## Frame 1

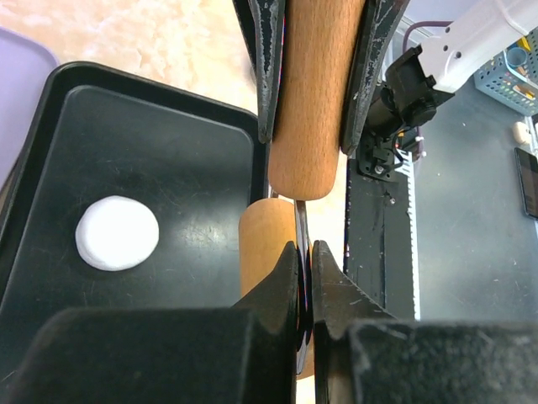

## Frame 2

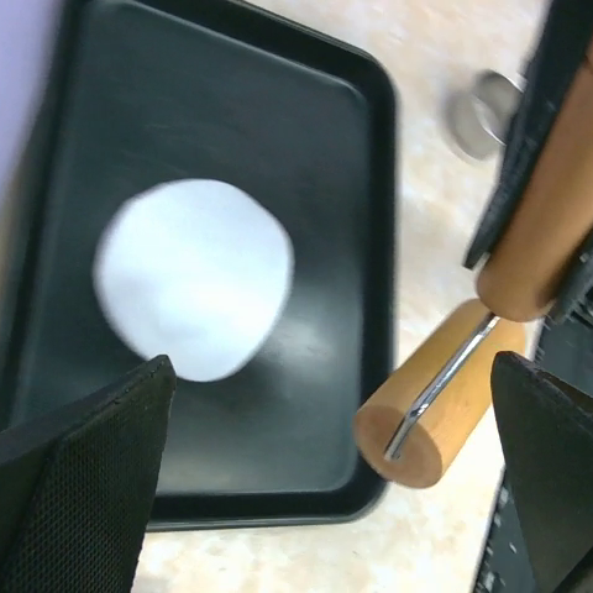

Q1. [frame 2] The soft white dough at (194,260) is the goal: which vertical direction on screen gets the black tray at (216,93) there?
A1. down

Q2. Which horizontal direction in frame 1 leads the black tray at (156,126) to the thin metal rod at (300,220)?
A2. right

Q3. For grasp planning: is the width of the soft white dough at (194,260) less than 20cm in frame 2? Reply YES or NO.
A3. YES

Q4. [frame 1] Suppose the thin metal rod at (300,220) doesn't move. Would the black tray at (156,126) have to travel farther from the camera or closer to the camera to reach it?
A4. closer

